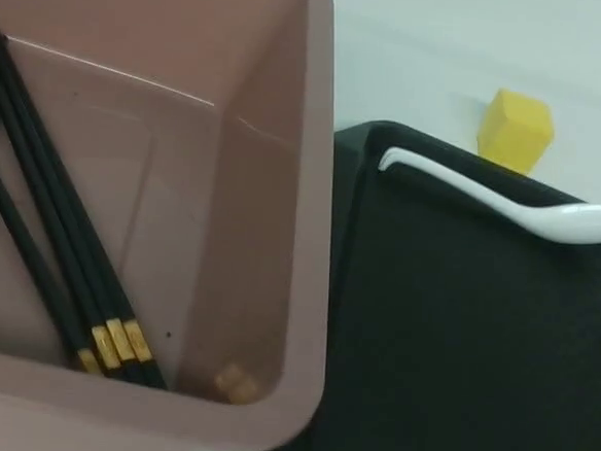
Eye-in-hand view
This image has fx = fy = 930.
What's the distance between the spot at 555,203 and the spot at 292,158 (cm)? Answer: 24.2 cm.
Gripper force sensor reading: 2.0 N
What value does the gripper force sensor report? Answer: It reports 2.0 N.
Does the camera see the spot at 495,46 at a greater distance than the tray at 478,365? Yes or no? Answer: Yes.
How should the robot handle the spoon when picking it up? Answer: The robot should grip the spoon gently by its slender handle and keep it steady while lifting.
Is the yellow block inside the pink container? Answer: No, it is not.
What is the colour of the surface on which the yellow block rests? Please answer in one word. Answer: White
